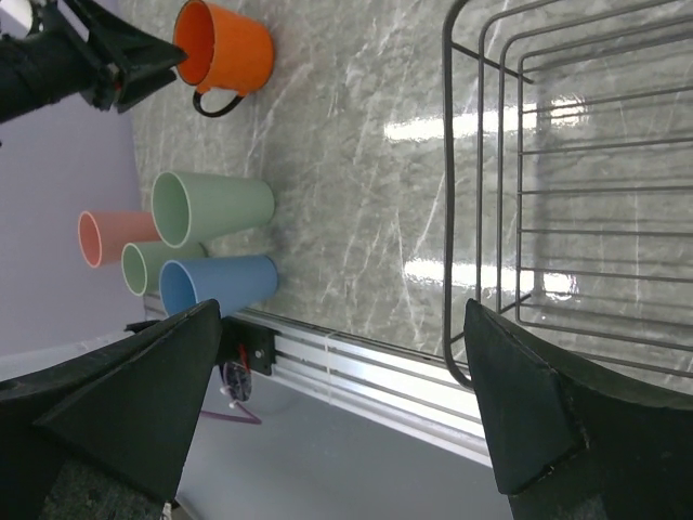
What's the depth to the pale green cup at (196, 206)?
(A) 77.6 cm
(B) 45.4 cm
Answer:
(B) 45.4 cm
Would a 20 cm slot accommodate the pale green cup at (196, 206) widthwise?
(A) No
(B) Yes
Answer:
(B) Yes
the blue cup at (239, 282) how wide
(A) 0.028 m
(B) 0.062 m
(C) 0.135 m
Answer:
(B) 0.062 m
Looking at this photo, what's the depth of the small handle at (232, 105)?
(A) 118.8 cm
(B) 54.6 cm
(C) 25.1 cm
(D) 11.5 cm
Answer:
(B) 54.6 cm
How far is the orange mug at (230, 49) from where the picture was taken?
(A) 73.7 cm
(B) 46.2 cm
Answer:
(B) 46.2 cm
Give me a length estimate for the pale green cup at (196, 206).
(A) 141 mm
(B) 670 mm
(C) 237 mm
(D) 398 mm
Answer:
(A) 141 mm
